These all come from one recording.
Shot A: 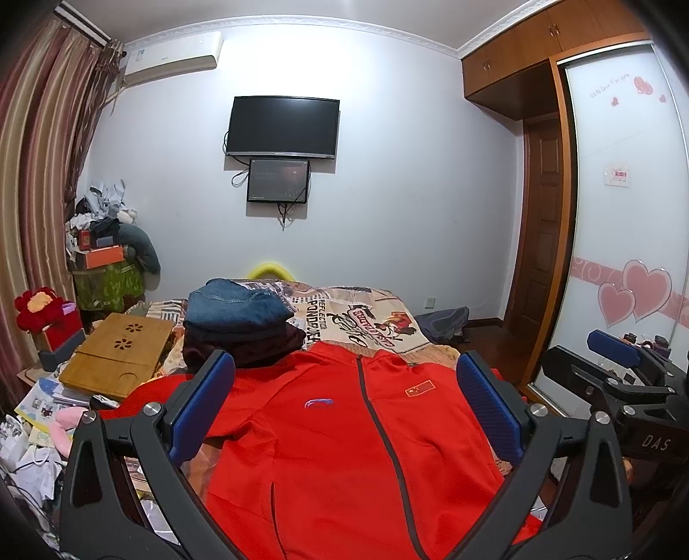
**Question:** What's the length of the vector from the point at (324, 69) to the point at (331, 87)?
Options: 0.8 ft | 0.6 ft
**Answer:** 0.6 ft

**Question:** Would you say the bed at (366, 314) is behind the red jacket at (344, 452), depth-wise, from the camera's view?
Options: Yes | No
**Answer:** Yes

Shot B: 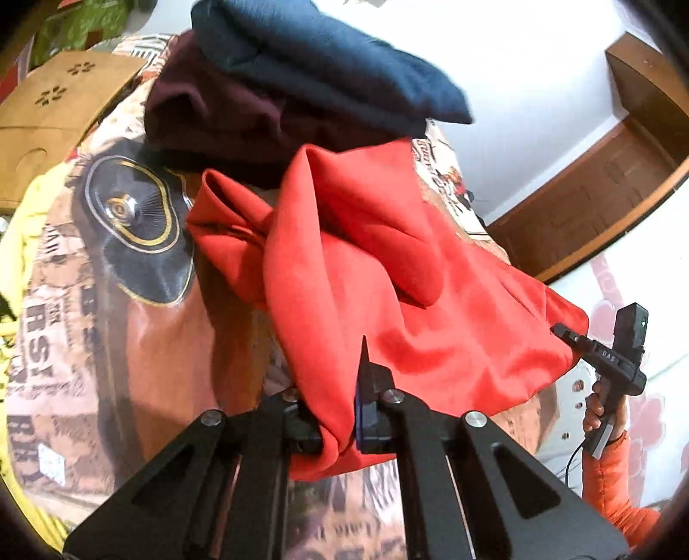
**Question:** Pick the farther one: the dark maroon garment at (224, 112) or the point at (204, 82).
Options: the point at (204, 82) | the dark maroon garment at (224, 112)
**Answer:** the dark maroon garment at (224, 112)

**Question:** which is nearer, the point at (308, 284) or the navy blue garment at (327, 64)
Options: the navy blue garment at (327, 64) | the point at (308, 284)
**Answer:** the point at (308, 284)

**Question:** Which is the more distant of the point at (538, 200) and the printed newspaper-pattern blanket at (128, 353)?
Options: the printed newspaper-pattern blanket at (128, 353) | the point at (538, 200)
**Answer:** the point at (538, 200)

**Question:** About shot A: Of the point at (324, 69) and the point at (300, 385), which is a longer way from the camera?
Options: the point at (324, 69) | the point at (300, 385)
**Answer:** the point at (324, 69)

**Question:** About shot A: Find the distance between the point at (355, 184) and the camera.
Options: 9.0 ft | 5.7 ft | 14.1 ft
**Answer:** 5.7 ft

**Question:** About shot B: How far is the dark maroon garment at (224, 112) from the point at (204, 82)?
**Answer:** 0.1 ft

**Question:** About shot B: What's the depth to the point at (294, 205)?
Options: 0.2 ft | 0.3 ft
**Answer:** 0.3 ft

